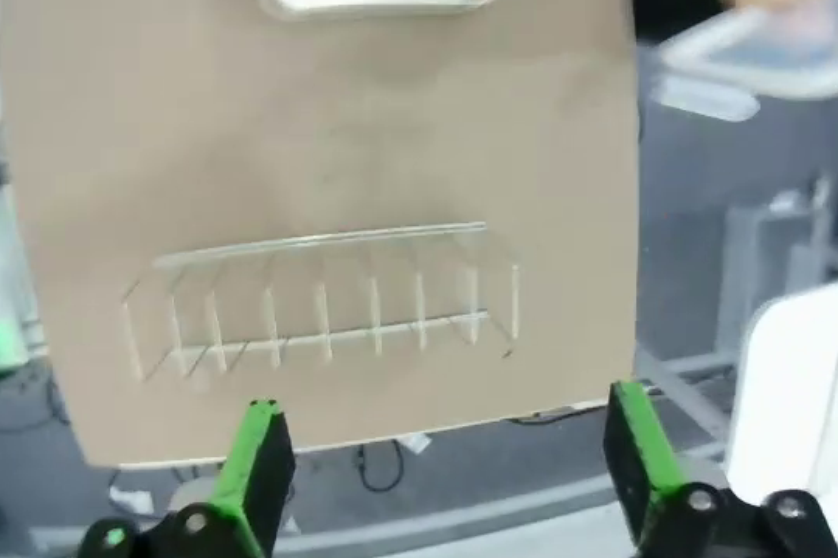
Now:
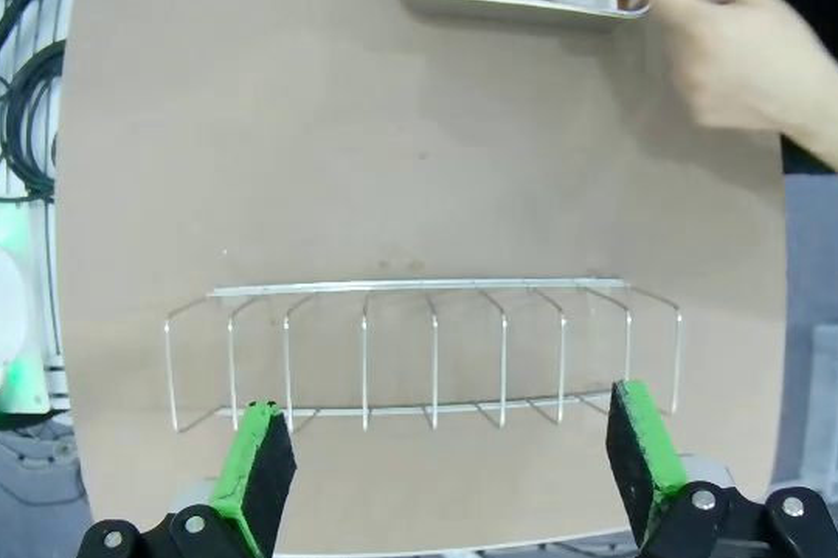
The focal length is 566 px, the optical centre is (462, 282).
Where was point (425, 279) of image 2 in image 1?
[322, 236]
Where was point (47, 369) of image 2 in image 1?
[23, 326]
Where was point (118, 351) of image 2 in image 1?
[87, 316]
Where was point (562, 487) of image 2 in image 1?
[446, 389]
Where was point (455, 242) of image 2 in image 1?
[343, 204]
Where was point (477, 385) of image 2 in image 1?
[370, 315]
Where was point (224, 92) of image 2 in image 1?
[143, 96]
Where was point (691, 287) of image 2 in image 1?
[548, 226]
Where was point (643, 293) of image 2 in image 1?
[505, 234]
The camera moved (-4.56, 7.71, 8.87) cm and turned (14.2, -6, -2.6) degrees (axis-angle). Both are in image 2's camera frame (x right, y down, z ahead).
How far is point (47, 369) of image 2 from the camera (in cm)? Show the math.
Match in image 1: (23, 326)
Lens distortion: too large to triangulate
Estimated depth ≈ 47.2 cm
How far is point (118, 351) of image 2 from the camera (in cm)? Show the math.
Match in image 1: (87, 316)
Lens distortion: too large to triangulate
Estimated depth ≈ 36.7 cm
